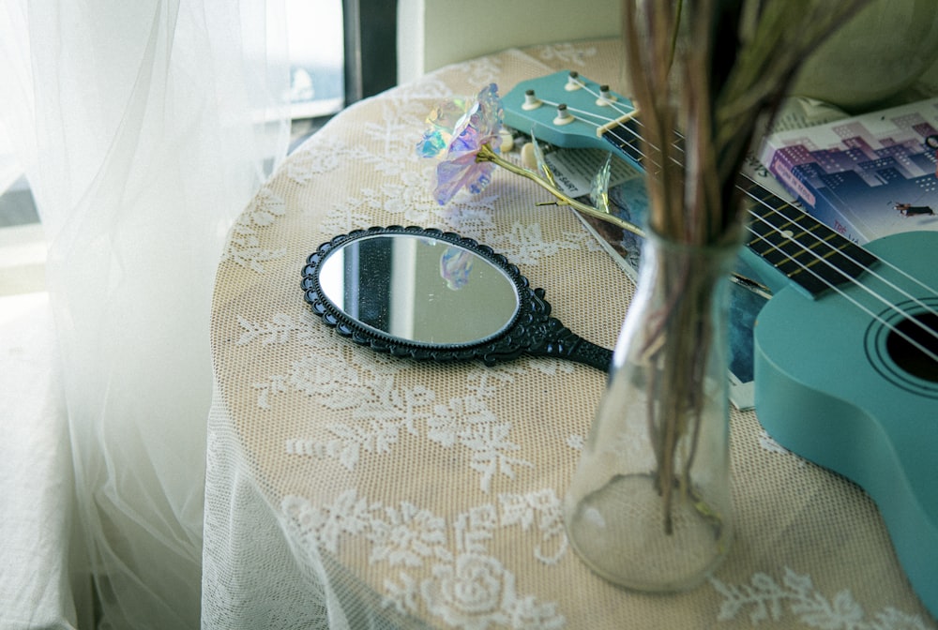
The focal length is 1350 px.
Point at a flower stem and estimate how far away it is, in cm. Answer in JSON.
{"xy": [560, 197], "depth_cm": 96.5}
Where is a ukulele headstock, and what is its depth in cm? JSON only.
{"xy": [578, 109], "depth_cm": 106.2}
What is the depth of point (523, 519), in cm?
78.1
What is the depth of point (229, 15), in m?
1.055
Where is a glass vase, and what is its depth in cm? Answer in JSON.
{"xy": [662, 429], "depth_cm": 71.6}
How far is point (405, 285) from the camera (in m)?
0.911
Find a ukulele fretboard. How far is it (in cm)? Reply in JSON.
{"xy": [781, 232], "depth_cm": 90.7}
